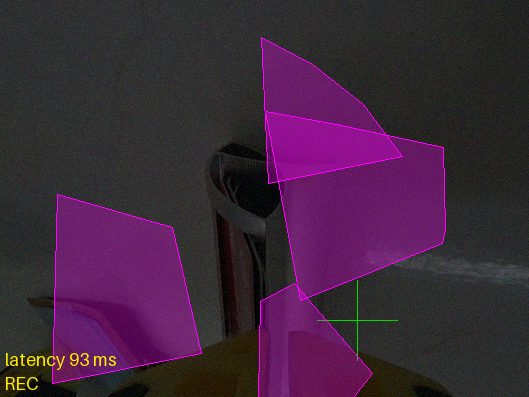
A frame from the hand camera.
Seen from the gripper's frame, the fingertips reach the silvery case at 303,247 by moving 9 millimetres right, 4 millimetres up and 44 millimetres forward.
